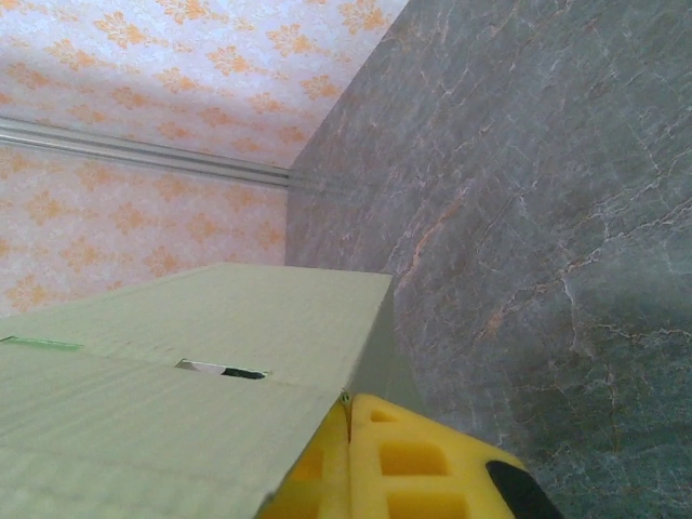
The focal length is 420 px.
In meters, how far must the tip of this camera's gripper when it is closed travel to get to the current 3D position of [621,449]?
0.177

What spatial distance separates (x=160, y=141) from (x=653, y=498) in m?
0.793

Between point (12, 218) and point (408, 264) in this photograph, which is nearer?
point (408, 264)

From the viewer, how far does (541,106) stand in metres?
0.265

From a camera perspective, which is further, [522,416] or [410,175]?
[410,175]

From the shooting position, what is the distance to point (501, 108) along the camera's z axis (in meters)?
0.298

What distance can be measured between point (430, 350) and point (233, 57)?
1.430 feet

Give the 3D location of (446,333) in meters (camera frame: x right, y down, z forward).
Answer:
(0.075, 0.061, 0.332)

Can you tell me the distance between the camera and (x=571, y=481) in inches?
8.73

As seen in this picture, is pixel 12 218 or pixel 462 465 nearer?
pixel 462 465

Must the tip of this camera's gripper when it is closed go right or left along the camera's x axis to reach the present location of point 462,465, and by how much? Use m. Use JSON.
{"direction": "right", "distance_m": 0.016}

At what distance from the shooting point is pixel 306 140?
73.6 cm

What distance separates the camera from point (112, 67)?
1.822ft

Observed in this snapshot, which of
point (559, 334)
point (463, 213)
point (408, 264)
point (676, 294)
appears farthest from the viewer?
point (408, 264)

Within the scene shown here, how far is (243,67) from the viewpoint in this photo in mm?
552

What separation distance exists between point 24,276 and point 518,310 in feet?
2.385

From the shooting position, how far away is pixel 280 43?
509 mm

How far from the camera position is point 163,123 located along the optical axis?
0.688m

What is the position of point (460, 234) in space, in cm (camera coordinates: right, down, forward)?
(8.5, -1.7, 32.8)

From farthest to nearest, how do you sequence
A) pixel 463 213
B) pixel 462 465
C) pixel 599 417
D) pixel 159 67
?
pixel 159 67
pixel 463 213
pixel 599 417
pixel 462 465

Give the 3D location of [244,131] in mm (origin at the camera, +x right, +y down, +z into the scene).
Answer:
(-177, -209, 708)

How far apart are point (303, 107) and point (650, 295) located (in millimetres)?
551

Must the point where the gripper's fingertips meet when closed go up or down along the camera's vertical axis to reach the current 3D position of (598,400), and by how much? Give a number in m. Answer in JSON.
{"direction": "down", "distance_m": 0.038}

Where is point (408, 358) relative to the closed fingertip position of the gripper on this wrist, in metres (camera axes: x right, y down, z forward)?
(0.051, 0.057, 0.285)

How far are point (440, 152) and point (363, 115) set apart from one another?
0.193m

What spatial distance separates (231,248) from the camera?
0.797 m

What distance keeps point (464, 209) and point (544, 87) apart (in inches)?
3.92
